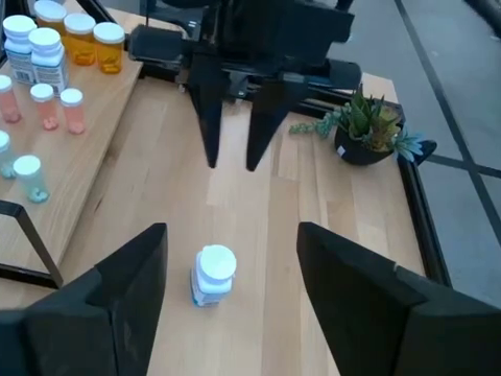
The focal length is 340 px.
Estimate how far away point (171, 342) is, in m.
0.379
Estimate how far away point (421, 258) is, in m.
0.503
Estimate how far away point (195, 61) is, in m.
0.237
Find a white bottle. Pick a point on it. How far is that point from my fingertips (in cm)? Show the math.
Where the fingertips would meet: at (234, 244), depth ≈ 10.9 cm
White bottle: at (48, 55), depth ≈ 44.5 cm
Forward = object depth - fingertip depth = 44.5 - 10.9 = 33.6 cm
Right of the fingertips ≈ -21.4 cm
Down from the fingertips ≈ -19.3 cm
Total distance = √(forward² + right² + down²) = √(33.6² + (-21.4)² + (-19.3)²) = 44.3 cm
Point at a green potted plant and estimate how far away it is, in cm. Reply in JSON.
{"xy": [373, 136], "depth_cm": 51.8}
